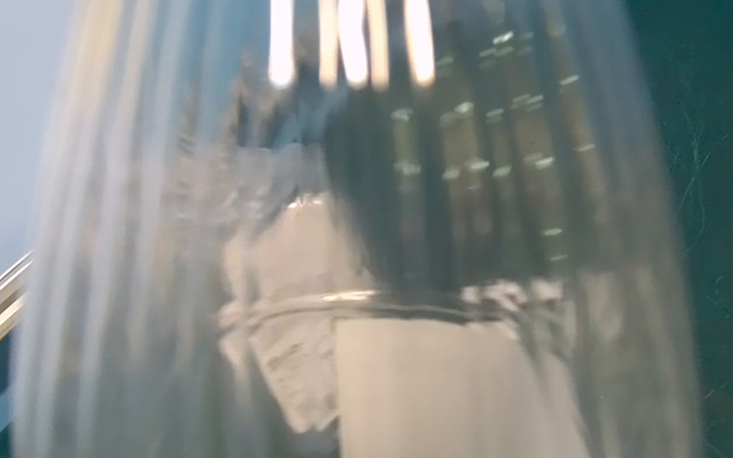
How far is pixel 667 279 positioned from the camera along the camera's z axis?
0.272 metres

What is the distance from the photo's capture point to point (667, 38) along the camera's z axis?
16.50 inches

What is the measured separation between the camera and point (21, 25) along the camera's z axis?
441 millimetres

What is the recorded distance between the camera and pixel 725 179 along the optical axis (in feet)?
0.980

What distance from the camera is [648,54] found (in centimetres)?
41.3
